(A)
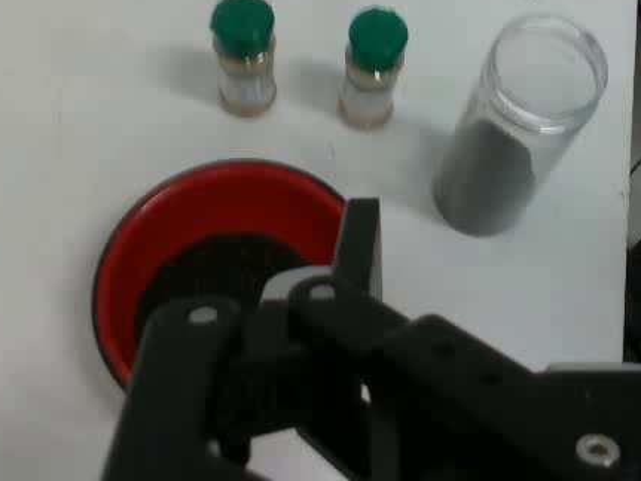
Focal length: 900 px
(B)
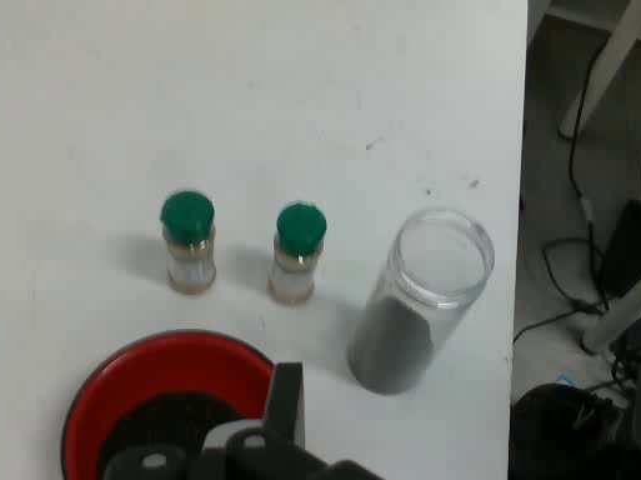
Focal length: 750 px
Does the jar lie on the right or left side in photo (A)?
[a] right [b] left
a

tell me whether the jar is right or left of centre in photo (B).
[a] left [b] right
b

